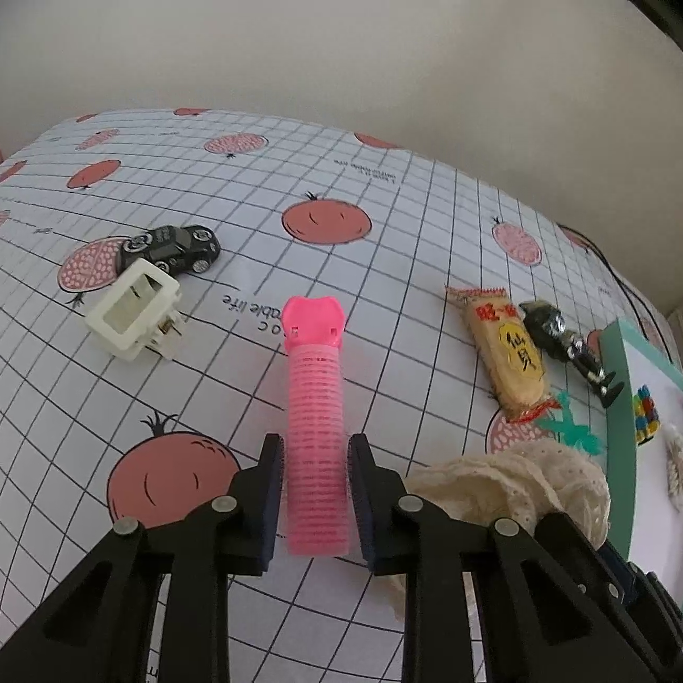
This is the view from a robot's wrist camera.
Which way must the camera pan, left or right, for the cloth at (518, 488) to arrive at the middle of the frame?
right

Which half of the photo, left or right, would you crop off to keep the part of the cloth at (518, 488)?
left

